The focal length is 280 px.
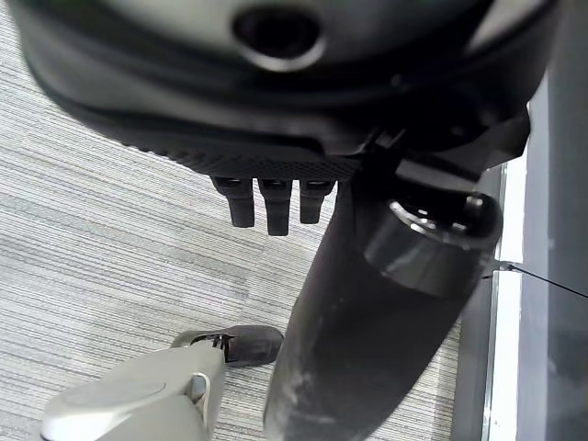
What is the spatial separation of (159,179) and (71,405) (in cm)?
45.0

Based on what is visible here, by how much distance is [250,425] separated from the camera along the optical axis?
48.0cm

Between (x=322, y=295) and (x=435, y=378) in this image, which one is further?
(x=435, y=378)

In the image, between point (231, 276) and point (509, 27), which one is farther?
point (231, 276)

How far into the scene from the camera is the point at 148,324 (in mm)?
468

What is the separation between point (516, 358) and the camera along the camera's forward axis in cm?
44.9

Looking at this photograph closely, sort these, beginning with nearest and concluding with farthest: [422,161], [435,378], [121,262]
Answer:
[422,161]
[121,262]
[435,378]

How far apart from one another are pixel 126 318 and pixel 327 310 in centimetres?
50.9

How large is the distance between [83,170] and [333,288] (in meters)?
0.60

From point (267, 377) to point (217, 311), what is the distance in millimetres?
147

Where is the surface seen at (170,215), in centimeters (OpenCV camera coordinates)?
(-25.1, -2.9, 51.2)

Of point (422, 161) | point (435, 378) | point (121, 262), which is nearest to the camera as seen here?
point (422, 161)

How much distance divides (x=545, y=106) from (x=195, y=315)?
843mm

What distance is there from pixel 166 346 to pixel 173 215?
226 millimetres

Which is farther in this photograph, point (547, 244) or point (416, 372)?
point (547, 244)

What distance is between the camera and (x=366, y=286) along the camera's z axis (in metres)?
0.07

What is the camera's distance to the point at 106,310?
459mm

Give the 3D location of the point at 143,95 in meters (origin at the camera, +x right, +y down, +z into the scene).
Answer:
(-0.029, -0.024, 0.050)

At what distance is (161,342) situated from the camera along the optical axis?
466 millimetres

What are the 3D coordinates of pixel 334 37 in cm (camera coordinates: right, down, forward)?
(0.4, -2.8, 4.1)

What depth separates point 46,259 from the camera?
454 millimetres

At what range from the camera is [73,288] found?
1.490 feet

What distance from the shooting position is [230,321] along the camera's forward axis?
500 mm
